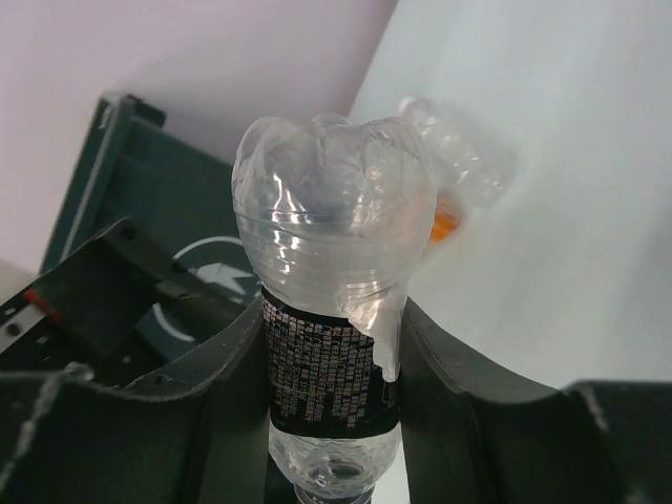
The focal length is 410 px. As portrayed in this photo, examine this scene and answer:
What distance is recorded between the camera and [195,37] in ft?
1.955

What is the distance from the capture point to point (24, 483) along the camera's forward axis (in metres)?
0.035

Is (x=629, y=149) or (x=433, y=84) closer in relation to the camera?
(x=629, y=149)

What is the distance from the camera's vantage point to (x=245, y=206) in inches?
4.46

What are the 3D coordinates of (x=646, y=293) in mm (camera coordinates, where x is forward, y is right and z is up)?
(314, 237, -30)

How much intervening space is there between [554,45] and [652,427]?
1.670ft

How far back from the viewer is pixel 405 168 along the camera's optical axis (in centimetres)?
10.6

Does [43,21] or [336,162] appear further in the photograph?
[43,21]

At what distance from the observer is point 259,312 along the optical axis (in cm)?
12.3

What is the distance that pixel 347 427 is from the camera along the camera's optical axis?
118mm

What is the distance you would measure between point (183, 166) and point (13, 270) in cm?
36.4

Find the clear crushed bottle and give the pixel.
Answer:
(331, 231)

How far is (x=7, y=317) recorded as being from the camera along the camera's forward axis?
0.195 meters

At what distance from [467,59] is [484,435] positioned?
0.565 metres

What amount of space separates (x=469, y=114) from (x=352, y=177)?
17.69 inches

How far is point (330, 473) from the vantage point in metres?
0.129

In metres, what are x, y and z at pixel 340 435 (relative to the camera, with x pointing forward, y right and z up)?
(0.119, 0.000, -0.052)

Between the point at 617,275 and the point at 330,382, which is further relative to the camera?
the point at 617,275
